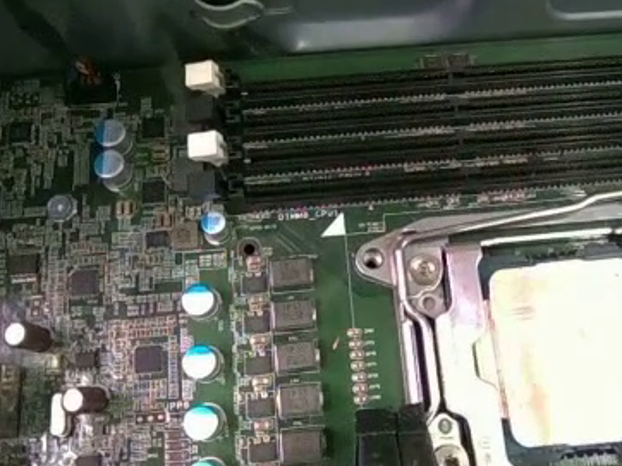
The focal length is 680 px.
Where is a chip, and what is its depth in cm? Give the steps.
Pixel: (291, 274)
Edges: (270, 273), (313, 273)
Apparent span = 313 − 270 = 43 px
True span ≈ 1.1 cm
Distance from the camera = focal length × true span ÷ apparent span = 680 × 1.1 ÷ 43 = 17.4 cm
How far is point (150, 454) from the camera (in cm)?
16.3
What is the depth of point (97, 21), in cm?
17.5
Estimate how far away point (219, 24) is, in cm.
18.4
